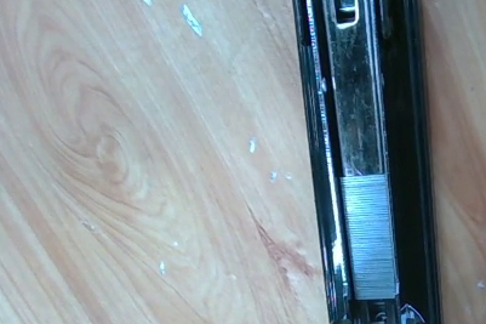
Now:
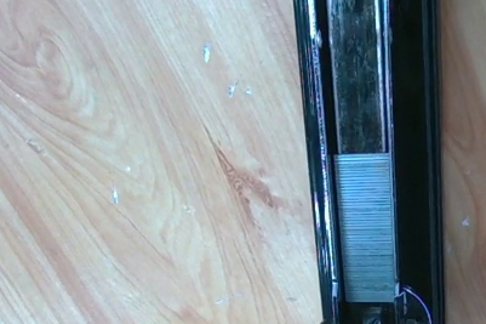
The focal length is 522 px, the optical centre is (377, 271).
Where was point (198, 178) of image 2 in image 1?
[240, 251]
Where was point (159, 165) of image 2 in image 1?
[204, 240]
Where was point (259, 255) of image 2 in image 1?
[295, 317]
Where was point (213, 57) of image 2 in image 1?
[258, 148]
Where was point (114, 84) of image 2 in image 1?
[167, 171]
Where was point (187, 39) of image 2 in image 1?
[235, 134]
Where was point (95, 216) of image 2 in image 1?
[142, 286]
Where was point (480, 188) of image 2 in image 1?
out of view
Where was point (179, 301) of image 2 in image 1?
out of view
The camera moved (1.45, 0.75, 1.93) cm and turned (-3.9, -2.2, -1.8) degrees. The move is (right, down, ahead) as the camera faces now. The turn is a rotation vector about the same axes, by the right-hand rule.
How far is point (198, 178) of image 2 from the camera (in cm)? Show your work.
In image 1: (240, 251)
Lens distortion: small
Corrected for the turn = (240, 251) rotated by (3.9, 2.2, 1.8) degrees = (262, 212)
Parallax in x = 262 - 198 = 64 px
Pixels from centre = 262 - 377 = -115 px
Depth = (focal length * move right - pixels from centre * move ahead) / parallax = (522 * 1.45 - (-115) * 1.93) / 64 = (756.9 - (-221.95)) / 64 = 978.85 / 64 = 15.3 cm
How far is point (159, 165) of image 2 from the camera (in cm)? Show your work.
In image 1: (204, 240)
Lens distortion: small
Corrected for the turn = (204, 240) rotated by (3.9, 2.2, 1.8) degrees = (227, 200)
Parallax in x = 227 - 159 = 68 px
Pixels from centre = 227 - 377 = -150 px
Depth = (focal length * move right - pixels from centre * move ahead) / parallax = (522 * 1.45 - (-150) * 1.93) / 68 = (756.9 - (-289.5)) / 68 = 1046.4 / 68 = 15.4 cm
